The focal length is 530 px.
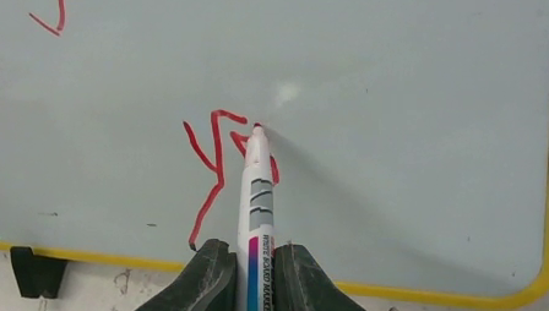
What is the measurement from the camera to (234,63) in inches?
7.63

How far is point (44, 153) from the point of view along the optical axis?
26.1cm

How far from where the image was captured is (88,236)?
0.28 meters

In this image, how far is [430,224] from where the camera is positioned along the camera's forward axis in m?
0.19

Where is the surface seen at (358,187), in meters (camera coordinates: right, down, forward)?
(0.031, 0.012, 0.196)

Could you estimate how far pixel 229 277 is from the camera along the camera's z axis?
11.3cm

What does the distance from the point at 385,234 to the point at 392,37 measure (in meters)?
0.07

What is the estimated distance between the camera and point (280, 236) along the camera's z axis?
0.731 feet

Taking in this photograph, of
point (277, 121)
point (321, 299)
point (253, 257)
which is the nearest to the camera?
point (321, 299)

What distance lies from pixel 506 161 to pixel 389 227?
49 millimetres

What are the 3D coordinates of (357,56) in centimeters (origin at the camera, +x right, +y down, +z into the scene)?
(2.7, -3.1, 17.4)

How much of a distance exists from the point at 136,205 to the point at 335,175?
4.12 inches

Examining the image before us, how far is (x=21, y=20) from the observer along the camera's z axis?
22.6 cm

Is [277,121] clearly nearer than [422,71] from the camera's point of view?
No

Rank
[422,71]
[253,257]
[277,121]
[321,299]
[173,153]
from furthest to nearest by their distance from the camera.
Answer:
1. [173,153]
2. [277,121]
3. [422,71]
4. [253,257]
5. [321,299]

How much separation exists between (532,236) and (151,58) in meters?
0.15

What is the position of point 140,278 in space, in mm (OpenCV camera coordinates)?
(-76, 70, 298)

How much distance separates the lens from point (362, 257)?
21.0 centimetres

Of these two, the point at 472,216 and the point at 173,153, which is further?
the point at 173,153

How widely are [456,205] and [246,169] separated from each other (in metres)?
0.07

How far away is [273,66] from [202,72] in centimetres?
3.0

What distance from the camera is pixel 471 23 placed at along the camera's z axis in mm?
155
